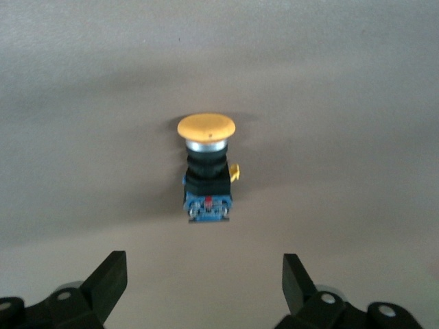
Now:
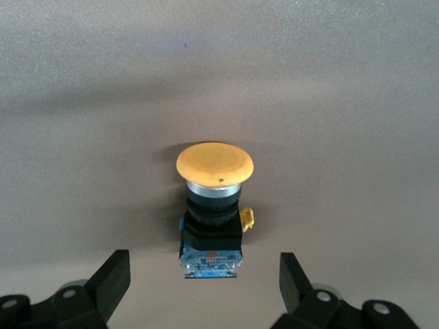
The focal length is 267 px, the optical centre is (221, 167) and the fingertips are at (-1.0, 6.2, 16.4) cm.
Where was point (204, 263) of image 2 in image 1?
[203, 208]
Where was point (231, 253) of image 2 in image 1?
[223, 198]
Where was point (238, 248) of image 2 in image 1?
[228, 193]
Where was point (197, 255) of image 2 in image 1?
[197, 200]
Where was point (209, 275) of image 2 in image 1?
[207, 219]
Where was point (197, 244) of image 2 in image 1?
[196, 191]
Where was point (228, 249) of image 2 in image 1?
[221, 194]
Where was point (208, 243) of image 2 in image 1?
[205, 190]
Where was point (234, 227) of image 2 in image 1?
[224, 177]
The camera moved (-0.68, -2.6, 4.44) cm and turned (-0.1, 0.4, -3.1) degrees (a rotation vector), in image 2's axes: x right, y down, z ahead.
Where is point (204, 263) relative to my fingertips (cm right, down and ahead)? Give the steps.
In image 1: (203, 208)
Lens distortion: small
With the camera's turn undone = (203, 208) rotated by (0.1, -0.4, 3.1) degrees = (199, 206)
Parallax in y = 206 - 263 = -57 px
Pixels from centre = 206 - 167 = 39 px
Depth = (focal length * move down - pixels from centre * move ahead) / parallax = (267 * (-2.6) - 39 * 4.44) / (-57) = (-694.2 - 173.16) / (-57) = -867.36 / (-57) = 15.2 cm
Right of the camera = (x - centre x) * depth / focal length = (204 - 221) * 15.2 / 267 = -1.0 cm
Down from the camera = (y - centre y) * depth / focal length = (263 - 167) * 15.2 / 267 = 5.5 cm
From the fingertips = (right, down, depth) - fingertips = (-1.0, 5.5, 15.2) - (-1.0, 6.2, 16.4) = (0.0, -0.7, -1.2) cm
If I closed now, would that point be between the fingertips? yes
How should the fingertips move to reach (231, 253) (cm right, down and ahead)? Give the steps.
In image 1: (223, 198)
Lens distortion: small
With the camera's turn undone = (223, 198) rotated by (0.1, -0.4, 3.1) degrees = (219, 198)
Parallax in y = 198 - 253 = -55 px
Pixels from centre = 198 - 167 = 31 px
Depth = (focal length * move down - pixels from centre * move ahead) / parallax = (267 * (-2.6) - 31 * 4.44) / (-55) = (-694.2 - 137.64) / (-55) = -831.84 / (-55) = 15.1 cm
Right of the camera = (x - centre x) * depth / focal length = (231 - 221) * 15.1 / 267 = 0.6 cm
Down from the camera = (y - centre y) * depth / focal length = (253 - 167) * 15.1 / 267 = 4.9 cm
From the fingertips = (right, down, depth) - fingertips = (0.6, 4.9, 15.1) - (-1.0, 6.2, 16.4) = (1.6, -1.3, -1.3) cm
If I closed now, would that point be between the fingertips? maybe
